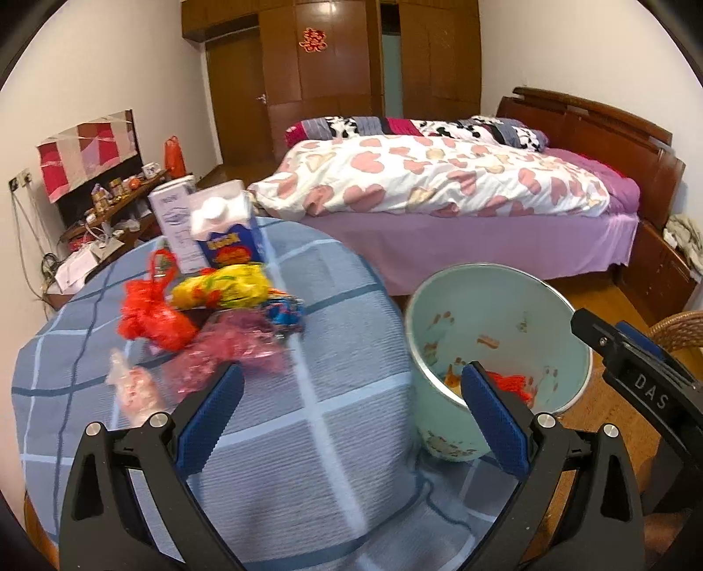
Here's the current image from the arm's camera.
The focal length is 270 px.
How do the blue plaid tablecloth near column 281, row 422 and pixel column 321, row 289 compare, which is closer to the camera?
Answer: the blue plaid tablecloth near column 281, row 422
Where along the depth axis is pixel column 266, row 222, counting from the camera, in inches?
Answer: 16.2 in
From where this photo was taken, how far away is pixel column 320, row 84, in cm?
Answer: 243.9 cm
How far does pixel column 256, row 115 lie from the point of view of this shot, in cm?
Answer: 296.4 cm
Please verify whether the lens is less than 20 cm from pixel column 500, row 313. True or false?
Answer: false
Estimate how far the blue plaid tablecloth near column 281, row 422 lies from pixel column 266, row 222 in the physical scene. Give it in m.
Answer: 0.323 m
